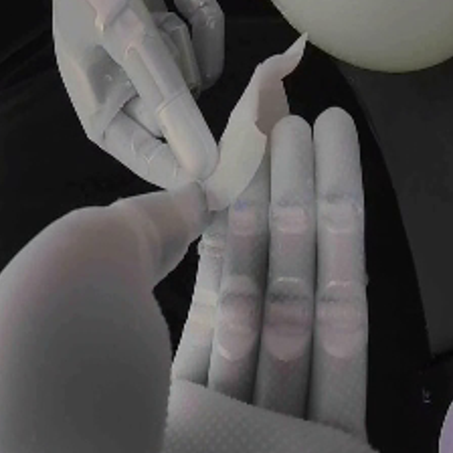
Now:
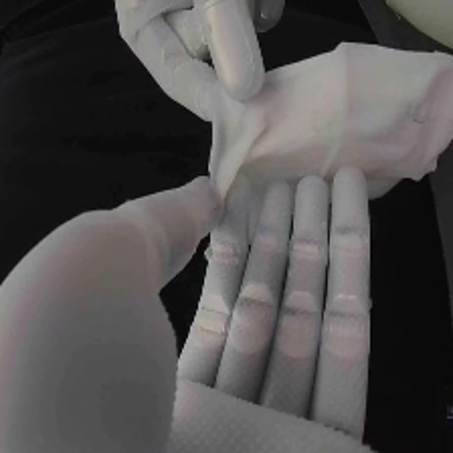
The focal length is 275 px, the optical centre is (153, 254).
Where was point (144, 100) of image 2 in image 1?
hidden
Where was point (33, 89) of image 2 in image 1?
[16, 141]
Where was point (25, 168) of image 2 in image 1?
[17, 220]
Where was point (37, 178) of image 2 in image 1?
[29, 228]
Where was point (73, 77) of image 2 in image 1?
[53, 124]
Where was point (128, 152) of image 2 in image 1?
[111, 190]
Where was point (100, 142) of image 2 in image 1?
[84, 184]
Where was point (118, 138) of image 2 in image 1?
[101, 178]
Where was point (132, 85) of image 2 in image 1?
hidden
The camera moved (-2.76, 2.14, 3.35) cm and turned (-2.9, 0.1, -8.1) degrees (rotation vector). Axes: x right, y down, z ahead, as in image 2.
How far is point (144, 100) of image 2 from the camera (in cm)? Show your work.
In image 1: hidden, so can't triangulate
Depth ≈ 75.5 cm
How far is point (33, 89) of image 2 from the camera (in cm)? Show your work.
In image 1: (16, 141)
Lens distortion: too large to triangulate
Depth ≈ 95.4 cm
